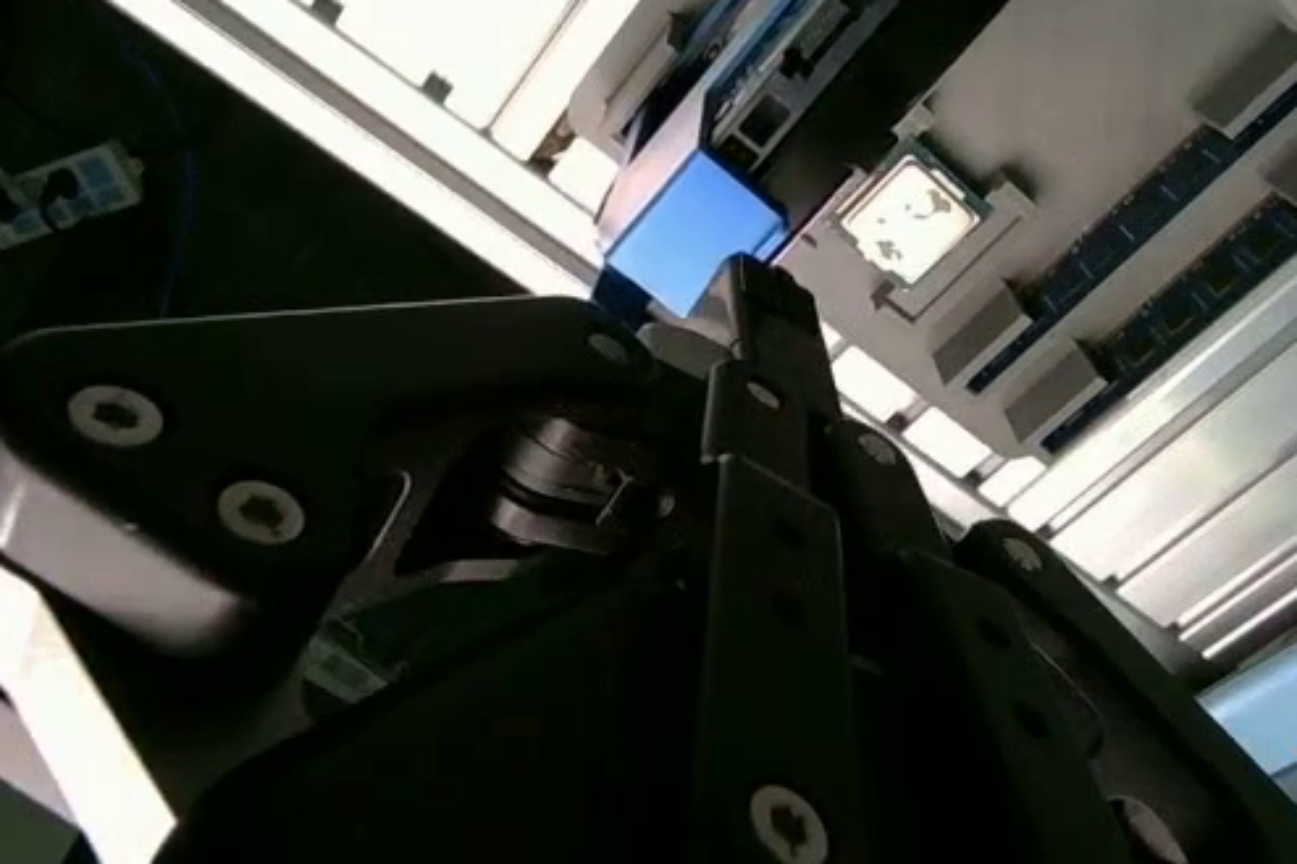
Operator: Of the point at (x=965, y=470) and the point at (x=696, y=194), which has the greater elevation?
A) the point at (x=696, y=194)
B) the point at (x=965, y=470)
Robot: A
